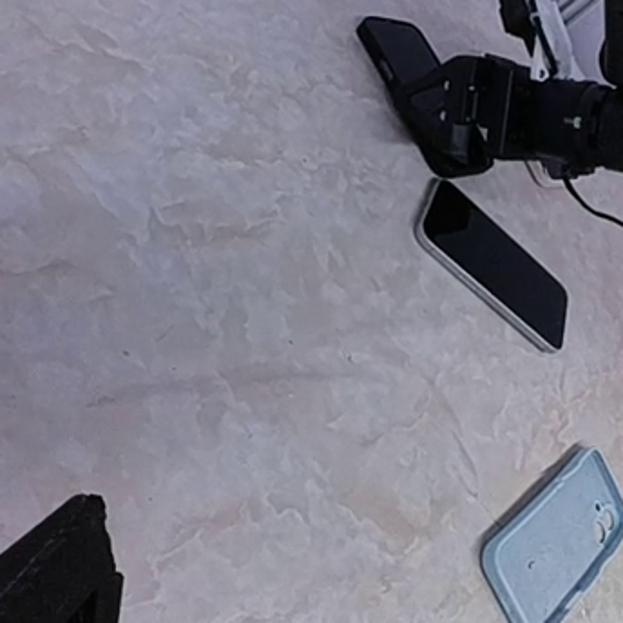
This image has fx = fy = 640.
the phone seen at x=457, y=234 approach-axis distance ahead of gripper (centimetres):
34
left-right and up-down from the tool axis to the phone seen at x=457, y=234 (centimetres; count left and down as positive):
[-6, 12]
